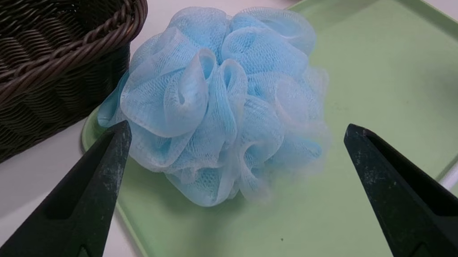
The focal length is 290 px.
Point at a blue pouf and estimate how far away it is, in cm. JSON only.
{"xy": [224, 103], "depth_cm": 14.4}
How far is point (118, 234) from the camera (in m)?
0.22
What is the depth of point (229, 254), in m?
0.21
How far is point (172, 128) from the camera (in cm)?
15.2
